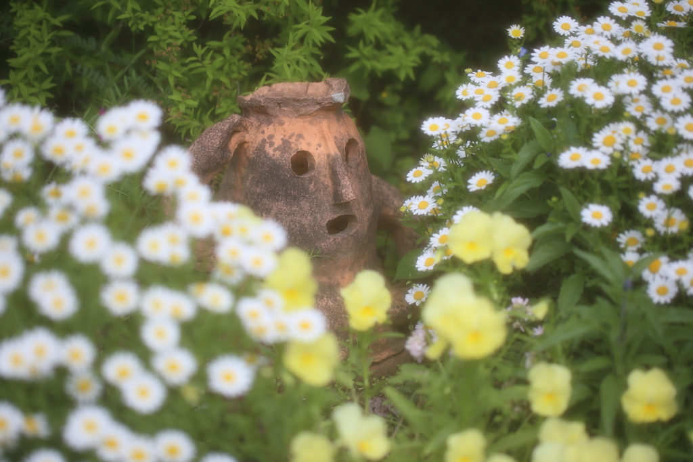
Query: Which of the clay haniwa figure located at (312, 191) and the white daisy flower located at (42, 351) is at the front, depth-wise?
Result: Comparing the clay haniwa figure located at (312, 191) and the white daisy flower located at (42, 351), the smaller distance from the camera belongs to the white daisy flower.
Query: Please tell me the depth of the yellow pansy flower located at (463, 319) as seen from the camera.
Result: The picture puts the yellow pansy flower located at (463, 319) at a depth of 0.584 m.
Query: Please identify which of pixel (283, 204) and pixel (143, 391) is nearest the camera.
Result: Of pixel (283, 204) and pixel (143, 391), nearest the camera position is pixel (143, 391).
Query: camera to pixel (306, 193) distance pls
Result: The camera is separated from pixel (306, 193) by 0.920 m.
